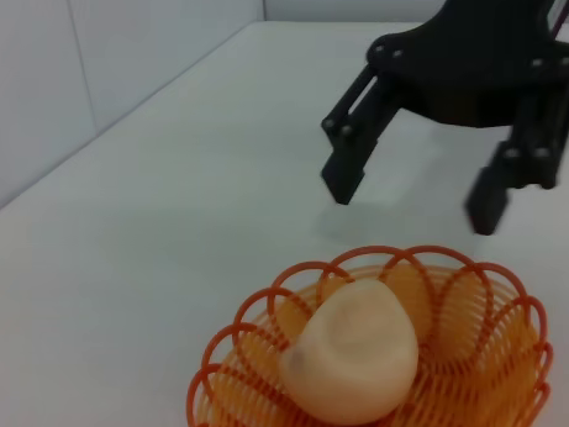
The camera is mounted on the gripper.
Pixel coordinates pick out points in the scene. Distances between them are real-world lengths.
1. If I drew a straight line from the spot at pixel (280, 265) to the spot at pixel (526, 362), how long would it be? Reply in plain English.
Roughly 15.7 centimetres.
2. From this vantage point, how far off is the pastry at (352, 353)? Reply in plain English.
Looks like 28.7 centimetres.
3. Compared with the spot at pixel (526, 362), is the spot at pixel (432, 311) closer to the camera? Write 1 for yes and 0 for no.
0
4. Depth ordering question: the spot at pixel (274, 5) in front of the spot at pixel (280, 265) relative to the camera? Write 1 for yes and 0 for no.
0
5. nearer the camera? the spot at pixel (73, 363) or the spot at pixel (172, 157)
Reply in plain English.
The spot at pixel (73, 363), by the look of it.
6. The pastry at (352, 353) from the spot at pixel (432, 311), distance? Reply in plain English.
roughly 7.5 centimetres
